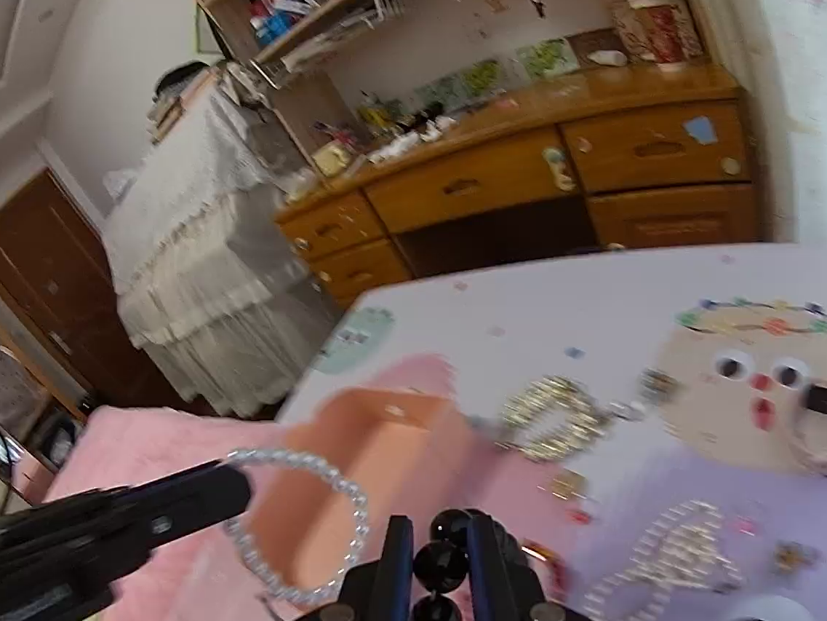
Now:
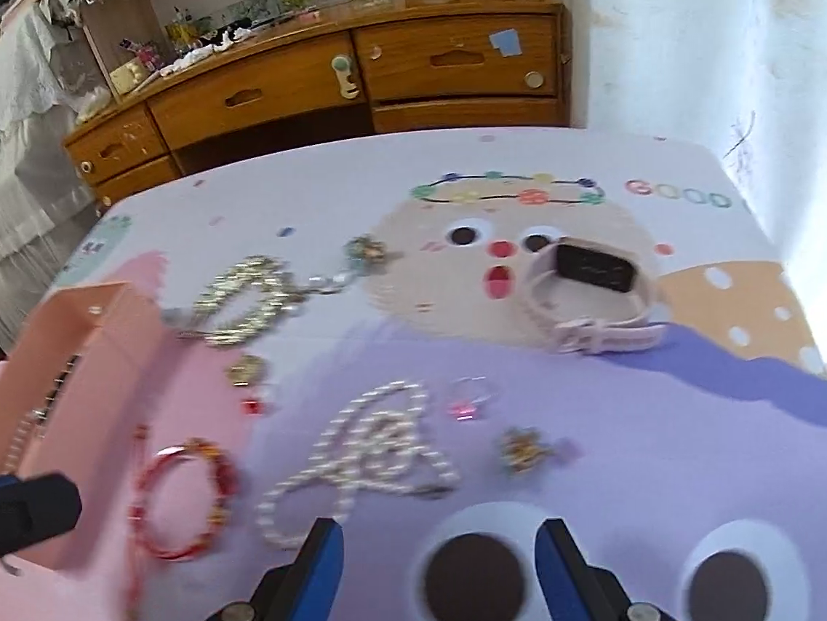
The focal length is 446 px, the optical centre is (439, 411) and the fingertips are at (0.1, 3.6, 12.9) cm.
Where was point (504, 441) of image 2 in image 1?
[775, 551]
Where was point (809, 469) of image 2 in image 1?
out of view
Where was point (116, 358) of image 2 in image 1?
[436, 462]
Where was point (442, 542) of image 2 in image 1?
out of view
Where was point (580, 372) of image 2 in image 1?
[822, 492]
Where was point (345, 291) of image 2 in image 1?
[645, 419]
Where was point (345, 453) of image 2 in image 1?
[660, 558]
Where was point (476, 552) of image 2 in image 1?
out of view
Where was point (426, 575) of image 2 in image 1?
out of view
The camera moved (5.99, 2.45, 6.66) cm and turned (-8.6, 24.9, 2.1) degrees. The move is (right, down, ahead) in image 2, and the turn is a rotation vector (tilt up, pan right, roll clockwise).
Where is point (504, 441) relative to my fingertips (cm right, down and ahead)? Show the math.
Match in image 1: (775, 551)
Lens distortion: too large to triangulate
Estimated depth ≈ 18.1 cm
Right of the camera = (x - centre x) * depth / focal length = (504 - 439) * 18.1 / 446 = 2.6 cm
Down from the camera = (y - centre y) * depth / focal length = (441 - 411) * 18.1 / 446 = 1.2 cm
From the fingertips = (right, down, depth) - fingertips = (2.6, 1.2, 18.1) - (0.1, 3.6, 12.9) = (2.5, -2.4, 5.2) cm
Would the fingertips close on that exact spot? no
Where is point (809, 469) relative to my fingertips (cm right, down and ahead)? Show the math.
Match in image 1: out of view, so can't triangulate
Estimated depth ≈ 15.0 cm
Right of the camera ≈ 16.9 cm
Down from the camera ≈ 2.7 cm
From the fingertips = (right, down, depth) - fingertips = (16.9, 2.7, 15.0) - (0.1, 3.6, 12.9) = (16.8, -0.9, 2.1) cm
Would the fingertips close on that exact spot? no
